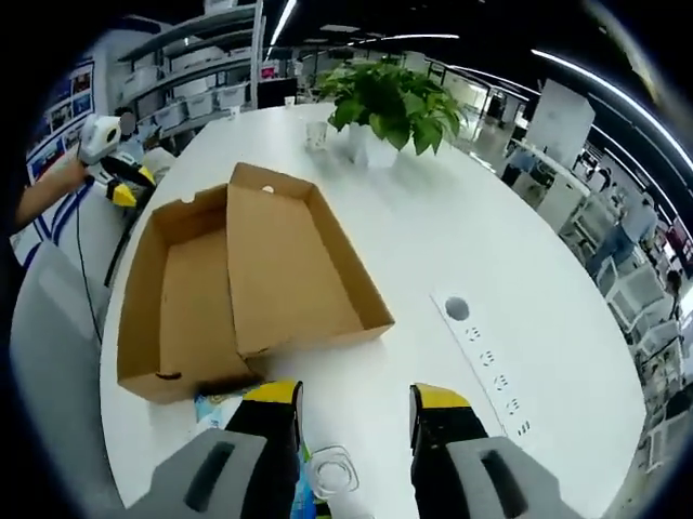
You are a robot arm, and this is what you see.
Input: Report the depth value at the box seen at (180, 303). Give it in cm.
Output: 26.3cm.
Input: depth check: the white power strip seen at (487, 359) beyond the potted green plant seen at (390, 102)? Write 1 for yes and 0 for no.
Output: 0
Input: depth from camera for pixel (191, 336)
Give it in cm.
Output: 23.7cm or so.
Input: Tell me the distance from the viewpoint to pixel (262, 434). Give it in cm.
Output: I'd say 6.1cm.
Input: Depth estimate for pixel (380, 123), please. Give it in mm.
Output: Looks like 398mm.
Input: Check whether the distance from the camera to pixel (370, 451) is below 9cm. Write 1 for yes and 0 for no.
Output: 0
